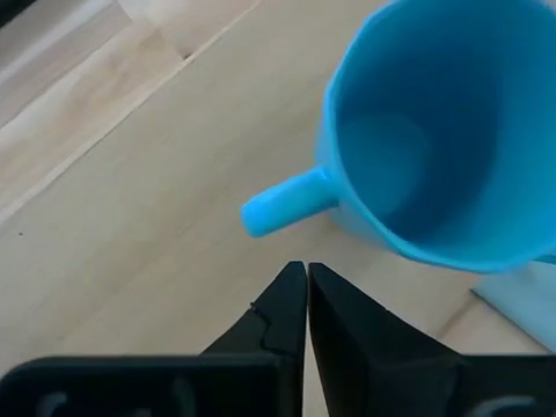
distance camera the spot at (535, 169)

13.0 cm

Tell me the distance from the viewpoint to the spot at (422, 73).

16.1 cm

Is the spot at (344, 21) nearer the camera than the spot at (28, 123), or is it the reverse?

The spot at (344, 21)

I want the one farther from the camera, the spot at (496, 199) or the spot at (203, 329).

The spot at (203, 329)

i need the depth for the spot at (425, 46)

14.4 cm

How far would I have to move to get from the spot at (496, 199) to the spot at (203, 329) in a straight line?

15.1 cm

